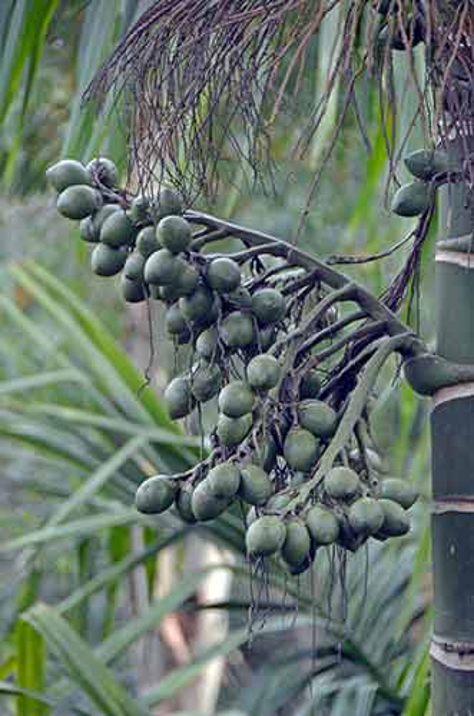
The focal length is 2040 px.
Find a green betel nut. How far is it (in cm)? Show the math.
Location: (301, 450)
Edges: (297, 428), (304, 471)
Size in pixels = √((304 - 297)² + (471 - 428)²) = 44 px
Real size ≈ 4.4 cm
Distance from the camera = focal length × real size / size in pixels = 2040 × 4.4 / 44 = 204.0 cm
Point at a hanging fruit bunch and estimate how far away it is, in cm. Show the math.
Location: (254, 370)
Edges: (102, 158), (365, 539)
Size in pixels = √((365 - 102)² + (539 - 158)²) = 463 px
Real size ≈ 48.7 cm
Distance from the camera = focal length × real size / size in pixels = 2040 × 48.7 / 463 = 214.6 cm
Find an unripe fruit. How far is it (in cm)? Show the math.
Location: (295, 542)
Edges: (294, 566), (298, 517)
Size in pixels = √((298 - 294)² + (566 - 517)²) = 49 px
Real size ≈ 4.8 cm
Distance from the camera = focal length × real size / size in pixels = 2040 × 4.8 / 49 = 199.8 cm
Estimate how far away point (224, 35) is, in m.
2.187
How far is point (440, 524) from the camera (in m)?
2.223
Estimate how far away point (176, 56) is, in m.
2.206
